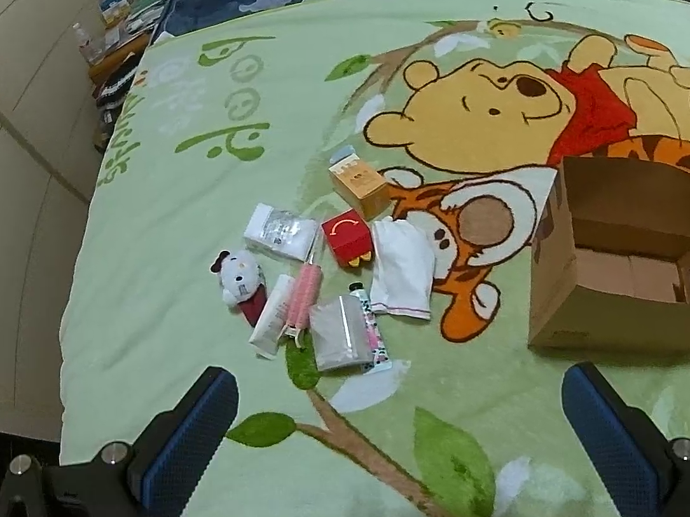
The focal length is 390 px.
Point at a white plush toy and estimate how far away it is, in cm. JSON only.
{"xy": [240, 274], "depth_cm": 46.7}
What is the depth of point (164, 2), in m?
1.184
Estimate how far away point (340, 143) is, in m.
0.595
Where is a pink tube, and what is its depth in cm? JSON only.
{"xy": [304, 293], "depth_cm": 47.4}
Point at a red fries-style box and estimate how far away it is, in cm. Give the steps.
Location: (348, 239)
Endpoints: (338, 215), (361, 262)
Span in pixels = sqrt((361 - 338)**2 + (262 - 215)**2) = 52 px
Real span ~ 6.8 cm
Depth = focal length * real span / span in pixels = 390 * 6.8 / 52 = 51.0 cm
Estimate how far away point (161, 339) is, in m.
0.469
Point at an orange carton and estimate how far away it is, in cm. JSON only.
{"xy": [358, 182], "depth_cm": 50.8}
